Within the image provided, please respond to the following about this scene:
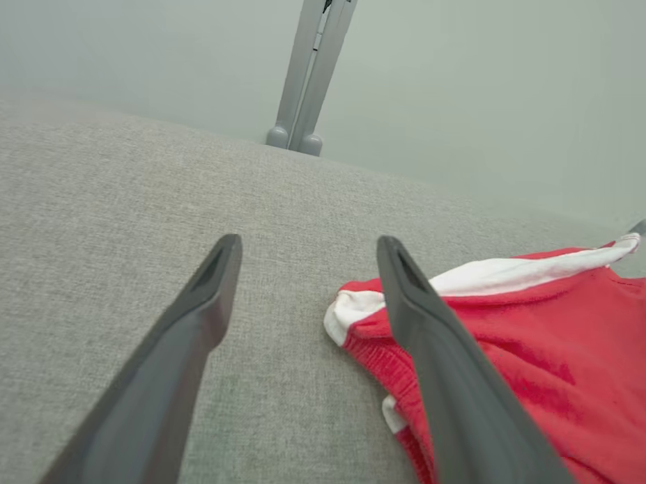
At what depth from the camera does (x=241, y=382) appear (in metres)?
0.149

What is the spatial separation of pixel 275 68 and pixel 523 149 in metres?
0.541

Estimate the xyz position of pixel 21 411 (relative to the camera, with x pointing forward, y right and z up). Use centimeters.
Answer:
(11.6, -11.1, -6.3)

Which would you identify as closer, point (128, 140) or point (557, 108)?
point (128, 140)

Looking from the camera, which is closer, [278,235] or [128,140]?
[278,235]

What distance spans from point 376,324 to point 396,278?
80 millimetres

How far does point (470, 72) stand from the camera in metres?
0.601

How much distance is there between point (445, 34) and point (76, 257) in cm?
61.6

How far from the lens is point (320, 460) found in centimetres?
13.9

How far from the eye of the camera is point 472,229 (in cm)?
31.0

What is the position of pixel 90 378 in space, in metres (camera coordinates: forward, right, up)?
(0.130, -0.093, -0.055)

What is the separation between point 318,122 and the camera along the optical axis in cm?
63.7

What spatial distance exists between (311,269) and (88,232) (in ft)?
0.420

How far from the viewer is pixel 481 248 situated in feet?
0.947

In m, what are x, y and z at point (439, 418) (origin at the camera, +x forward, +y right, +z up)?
(0.068, 0.022, -0.034)

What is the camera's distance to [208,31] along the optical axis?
50.4cm

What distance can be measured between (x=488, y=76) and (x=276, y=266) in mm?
607

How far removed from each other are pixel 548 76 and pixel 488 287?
60.5 centimetres

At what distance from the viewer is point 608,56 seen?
0.608m

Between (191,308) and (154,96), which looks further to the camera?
(154,96)

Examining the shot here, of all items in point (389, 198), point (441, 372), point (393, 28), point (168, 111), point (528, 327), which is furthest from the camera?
point (168, 111)

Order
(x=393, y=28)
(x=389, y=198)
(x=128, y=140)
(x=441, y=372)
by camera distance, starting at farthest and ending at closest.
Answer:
1. (x=393, y=28)
2. (x=389, y=198)
3. (x=128, y=140)
4. (x=441, y=372)

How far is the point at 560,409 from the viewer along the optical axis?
0.567 feet
